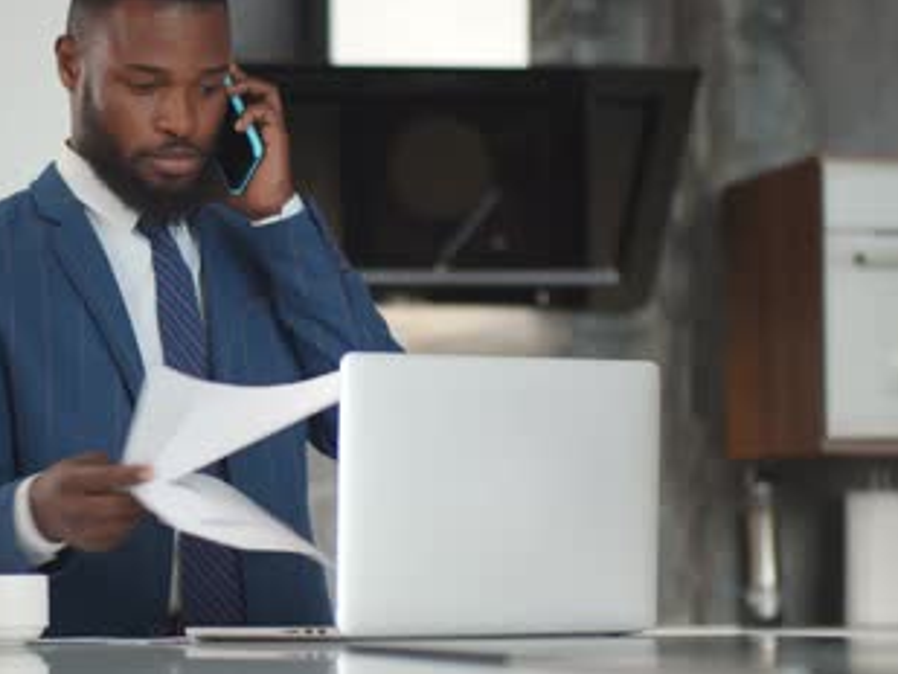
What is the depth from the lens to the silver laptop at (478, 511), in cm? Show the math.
Opposite edges: (335, 493), (659, 493)
Physical size parallel to the image plane ≈ 25.1 cm
Size in pixels = 659 − 335 = 324 px
Focal length ≈ 2190 px
Depth = focal length × physical size ÷ size in pixels = 2190 × 25.1 ÷ 324 = 169.7 cm
